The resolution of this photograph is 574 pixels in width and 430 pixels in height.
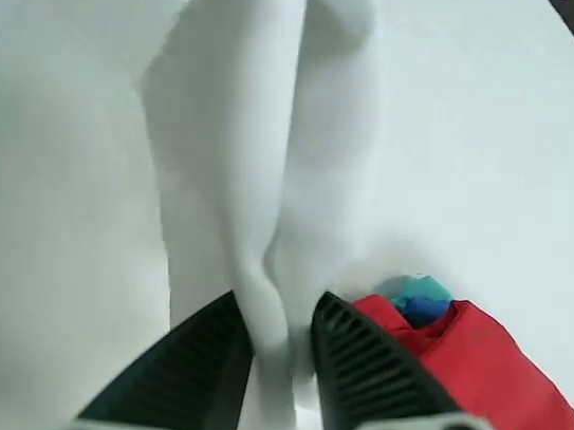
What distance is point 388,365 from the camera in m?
0.095

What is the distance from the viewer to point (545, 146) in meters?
0.380

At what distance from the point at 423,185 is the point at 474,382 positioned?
144mm

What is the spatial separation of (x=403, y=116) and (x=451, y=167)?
5.4cm

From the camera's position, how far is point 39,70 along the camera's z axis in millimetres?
282

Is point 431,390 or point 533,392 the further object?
point 533,392

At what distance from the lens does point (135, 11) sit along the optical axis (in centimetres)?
29.8

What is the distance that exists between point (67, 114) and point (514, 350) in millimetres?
296

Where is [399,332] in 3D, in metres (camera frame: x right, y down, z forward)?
(0.066, 0.069, 0.276)

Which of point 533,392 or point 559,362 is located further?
point 559,362

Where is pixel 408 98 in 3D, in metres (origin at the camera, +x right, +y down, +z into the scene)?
(0.089, -0.085, 0.348)

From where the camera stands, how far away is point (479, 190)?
14.16 inches

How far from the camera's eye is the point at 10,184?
0.274 metres

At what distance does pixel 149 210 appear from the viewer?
0.962ft

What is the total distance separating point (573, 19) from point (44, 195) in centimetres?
147.8

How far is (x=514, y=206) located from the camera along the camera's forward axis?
0.368m

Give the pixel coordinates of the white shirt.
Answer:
[246, 129]

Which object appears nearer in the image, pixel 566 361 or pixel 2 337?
pixel 2 337
